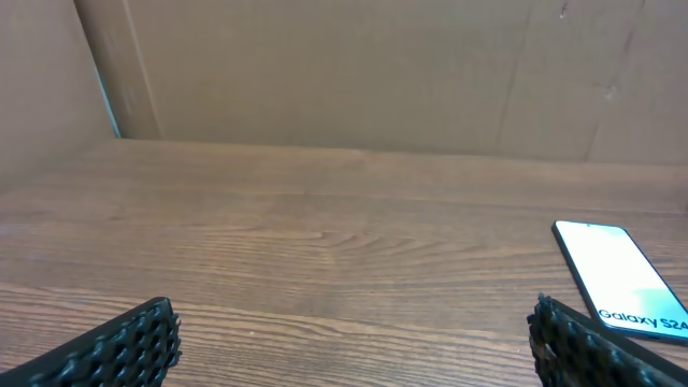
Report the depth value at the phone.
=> 30.3 cm
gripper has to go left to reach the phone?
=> no
